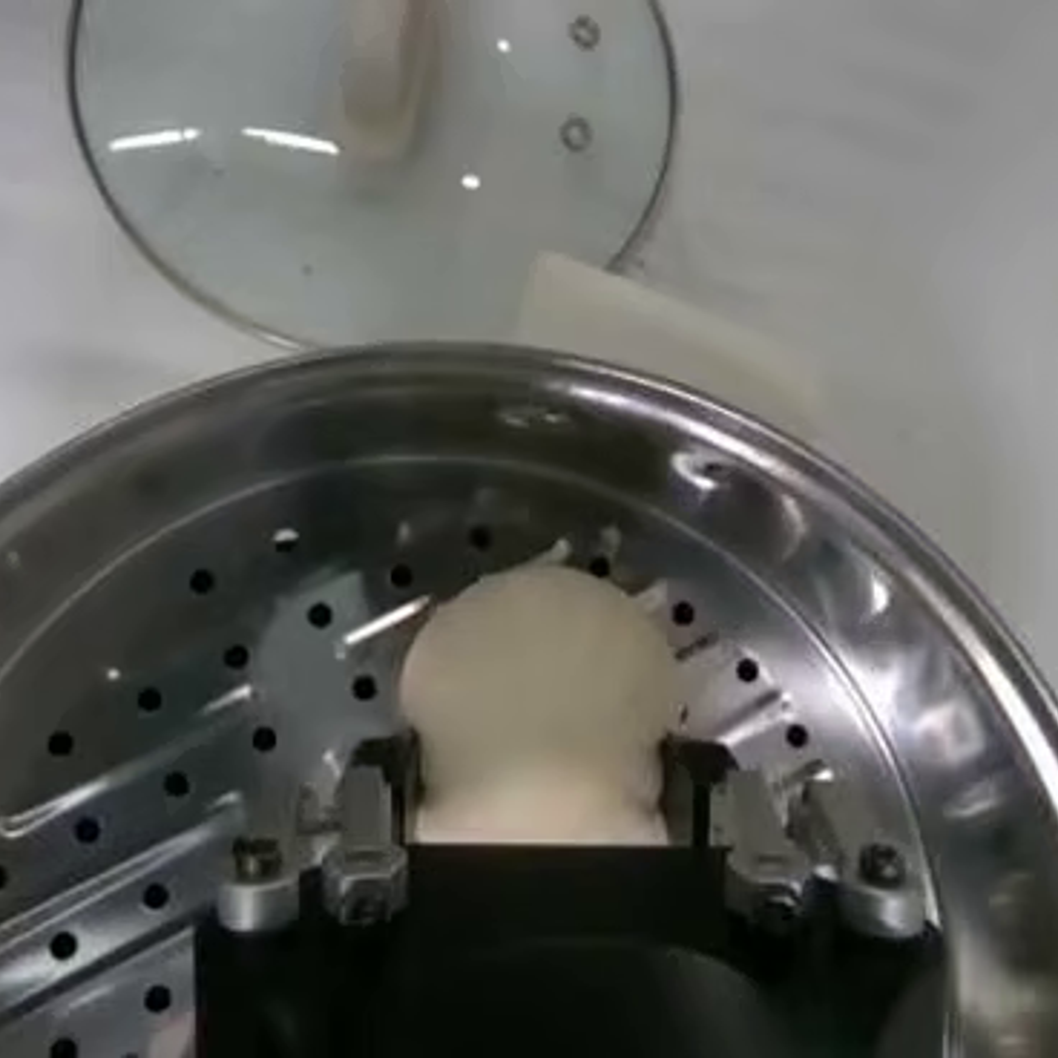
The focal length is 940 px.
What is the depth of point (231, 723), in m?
0.253
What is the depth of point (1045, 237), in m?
0.476
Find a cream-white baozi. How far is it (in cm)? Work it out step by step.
Location: (536, 691)
Opposite edges: (398, 698), (688, 698)
Size in pixels = 688 − 398 = 290 px
Real size ≈ 7.1 cm
Distance from the camera = focal length × real size ÷ size in pixels = 940 × 7.1 ÷ 290 = 23.0 cm
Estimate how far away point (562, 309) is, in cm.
43.1
